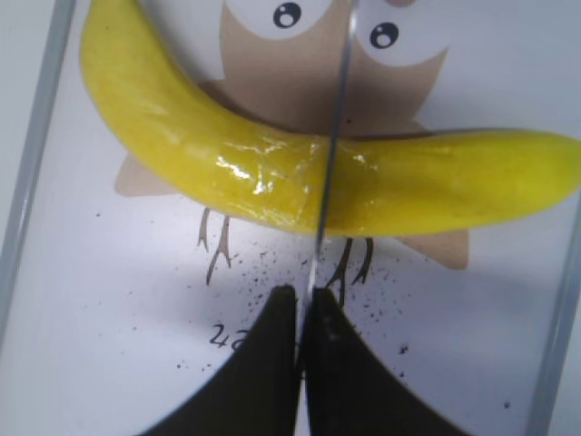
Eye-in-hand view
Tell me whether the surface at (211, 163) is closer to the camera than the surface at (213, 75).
Yes

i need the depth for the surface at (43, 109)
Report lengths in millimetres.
About 169 mm.

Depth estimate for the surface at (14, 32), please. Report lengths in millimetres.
Its depth is about 172 mm.

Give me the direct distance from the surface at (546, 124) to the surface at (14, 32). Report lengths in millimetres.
Close to 205 mm.

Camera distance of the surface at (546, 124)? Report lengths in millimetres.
Around 169 mm.

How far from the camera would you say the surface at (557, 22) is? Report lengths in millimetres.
About 168 mm.

